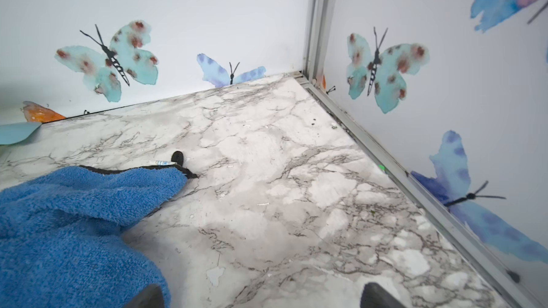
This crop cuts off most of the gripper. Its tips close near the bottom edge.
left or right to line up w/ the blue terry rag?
left
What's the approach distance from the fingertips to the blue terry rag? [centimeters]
2.7
